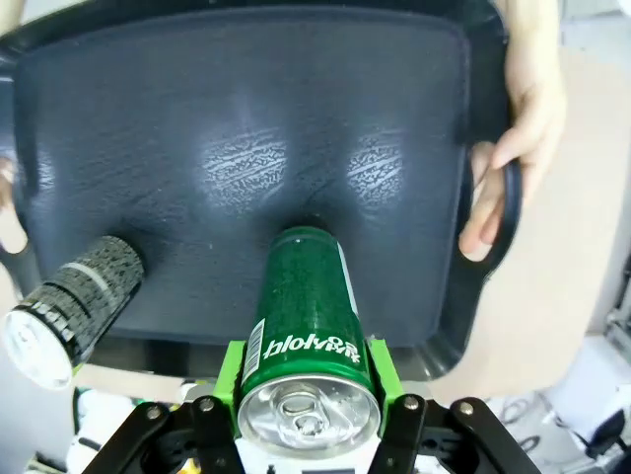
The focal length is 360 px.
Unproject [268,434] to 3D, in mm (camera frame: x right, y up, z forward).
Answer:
(-16, -63, 109)

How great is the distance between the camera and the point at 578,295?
1.650ft

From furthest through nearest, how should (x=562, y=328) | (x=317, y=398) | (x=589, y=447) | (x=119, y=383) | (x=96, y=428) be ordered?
(x=589, y=447)
(x=96, y=428)
(x=119, y=383)
(x=562, y=328)
(x=317, y=398)

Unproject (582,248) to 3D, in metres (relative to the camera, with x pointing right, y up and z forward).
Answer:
(0.431, -0.004, 0.469)

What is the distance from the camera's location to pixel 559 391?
1702mm

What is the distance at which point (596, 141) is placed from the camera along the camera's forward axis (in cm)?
40.5

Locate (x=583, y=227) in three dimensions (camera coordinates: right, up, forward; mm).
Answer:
(422, 29, 457)

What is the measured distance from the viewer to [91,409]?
0.689 meters

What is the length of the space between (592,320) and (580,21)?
5.219 feet

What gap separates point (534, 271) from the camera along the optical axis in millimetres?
482

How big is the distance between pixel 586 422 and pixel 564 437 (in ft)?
3.038

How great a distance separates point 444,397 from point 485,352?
0.372 feet

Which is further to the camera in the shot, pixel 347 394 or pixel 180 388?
pixel 180 388

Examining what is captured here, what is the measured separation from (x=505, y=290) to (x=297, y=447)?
1.582 feet

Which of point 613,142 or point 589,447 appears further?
point 589,447

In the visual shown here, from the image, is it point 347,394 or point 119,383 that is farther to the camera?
point 119,383

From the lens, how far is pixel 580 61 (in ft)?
1.187

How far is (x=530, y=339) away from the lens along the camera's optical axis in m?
0.532

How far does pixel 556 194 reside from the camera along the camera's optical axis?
437 millimetres

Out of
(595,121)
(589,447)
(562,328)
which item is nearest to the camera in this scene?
(595,121)

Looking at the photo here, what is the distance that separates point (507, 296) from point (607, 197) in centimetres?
24.1

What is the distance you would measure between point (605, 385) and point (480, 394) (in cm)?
151.6

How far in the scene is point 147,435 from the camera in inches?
3.27
